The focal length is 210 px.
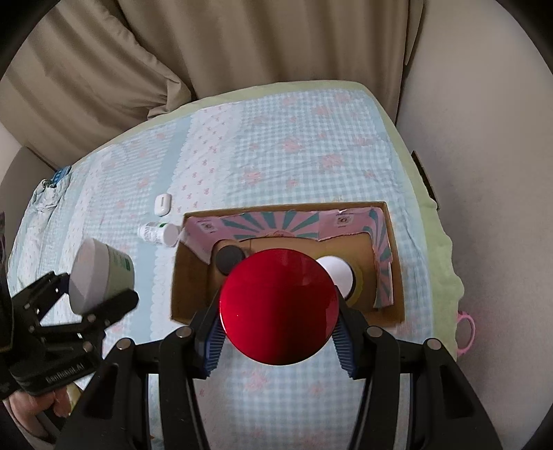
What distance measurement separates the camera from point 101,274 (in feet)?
0.37

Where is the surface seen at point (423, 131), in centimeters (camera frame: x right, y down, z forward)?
(47.8, -34.5, 50.2)

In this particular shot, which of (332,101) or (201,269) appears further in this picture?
(332,101)

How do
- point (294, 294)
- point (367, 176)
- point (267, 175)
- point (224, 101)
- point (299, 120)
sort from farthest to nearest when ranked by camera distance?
point (224, 101)
point (299, 120)
point (267, 175)
point (367, 176)
point (294, 294)

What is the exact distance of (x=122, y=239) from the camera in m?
0.46

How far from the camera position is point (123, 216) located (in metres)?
0.48

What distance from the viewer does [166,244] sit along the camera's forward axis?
1.297ft

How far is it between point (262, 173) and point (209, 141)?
8.30 inches

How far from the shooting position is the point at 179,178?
48.9 centimetres

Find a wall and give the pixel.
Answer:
(484,145)

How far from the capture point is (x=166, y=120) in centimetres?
62.4

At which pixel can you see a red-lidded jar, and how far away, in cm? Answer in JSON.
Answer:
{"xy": [279, 306], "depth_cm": 8.4}

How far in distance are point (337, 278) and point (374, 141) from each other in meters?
0.34

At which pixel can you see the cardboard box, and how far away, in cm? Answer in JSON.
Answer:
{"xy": [193, 263], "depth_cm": 32.7}

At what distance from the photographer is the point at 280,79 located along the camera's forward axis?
2.122ft

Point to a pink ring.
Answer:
(466, 332)

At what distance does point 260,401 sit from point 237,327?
29.1cm

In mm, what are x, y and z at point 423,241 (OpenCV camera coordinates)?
(262, 7, 313)

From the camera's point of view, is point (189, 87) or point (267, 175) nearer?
point (267, 175)

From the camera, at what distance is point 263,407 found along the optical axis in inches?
10.29

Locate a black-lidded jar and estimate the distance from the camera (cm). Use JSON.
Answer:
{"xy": [230, 259], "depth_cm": 32.8}

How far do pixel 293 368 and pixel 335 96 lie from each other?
0.67m
